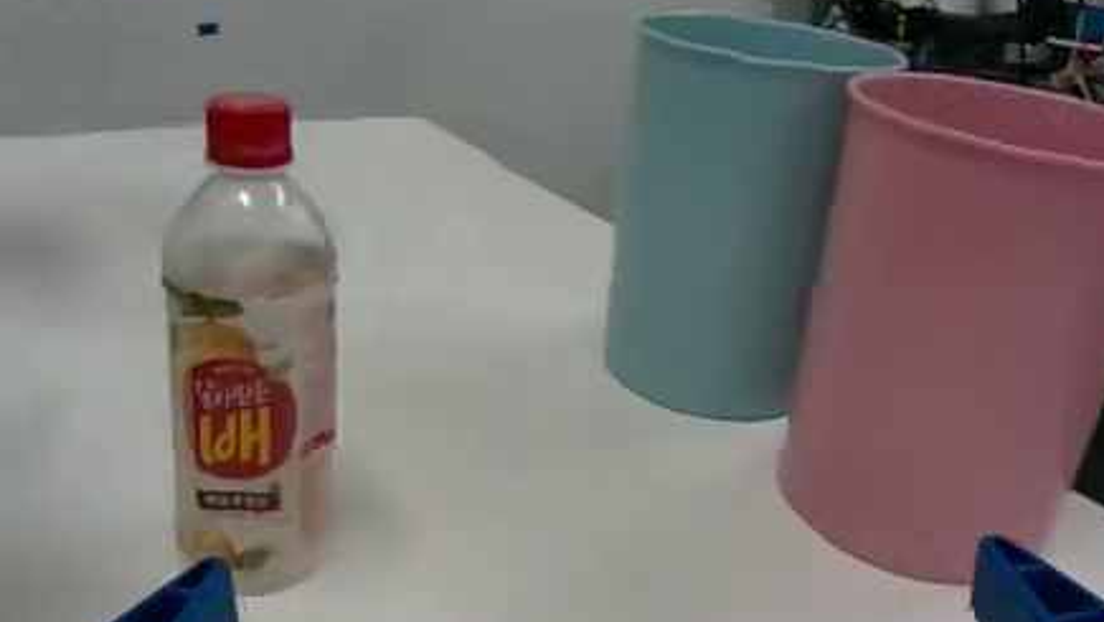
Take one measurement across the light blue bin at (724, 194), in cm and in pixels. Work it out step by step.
Real size ≈ 26.7 cm
Edge pixels: (714, 417), (774, 24)
Apparent size = √((774 - 714)² + (417 - 24)²) = 398 px
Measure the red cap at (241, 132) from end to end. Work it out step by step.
Real size ≈ 3.0 cm
Edge pixels: (206, 132), (290, 132)
Apparent size = 290 - 206 = 84 px
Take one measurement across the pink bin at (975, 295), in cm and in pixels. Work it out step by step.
Real size ≈ 26.2 cm
Edge pixels: (940, 579), (1033, 93)
Apparent size = √((1033 - 940)² + (579 - 93)²) = 495 px
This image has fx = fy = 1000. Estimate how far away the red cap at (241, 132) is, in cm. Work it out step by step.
Depth = focal length × real size / apparent size = 1000 × 3.0 / 84 = 35.7 cm
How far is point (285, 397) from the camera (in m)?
0.397
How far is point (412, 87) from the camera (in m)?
1.772
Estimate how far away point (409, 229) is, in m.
0.839
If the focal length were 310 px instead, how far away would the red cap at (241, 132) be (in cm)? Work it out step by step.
Depth = focal length × real size / apparent size = 310 × 3.0 / 84 = 11.1 cm
